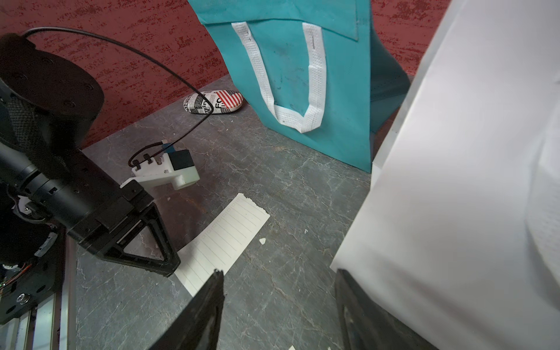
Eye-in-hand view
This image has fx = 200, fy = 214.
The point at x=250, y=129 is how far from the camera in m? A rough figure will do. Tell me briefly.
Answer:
Maybe 0.43 meters.
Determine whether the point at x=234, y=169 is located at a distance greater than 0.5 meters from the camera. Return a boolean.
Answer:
false
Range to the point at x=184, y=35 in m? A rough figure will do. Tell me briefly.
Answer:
Around 0.56 meters.
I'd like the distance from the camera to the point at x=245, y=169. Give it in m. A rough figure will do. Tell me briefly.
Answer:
Somewhere near 0.36 meters.
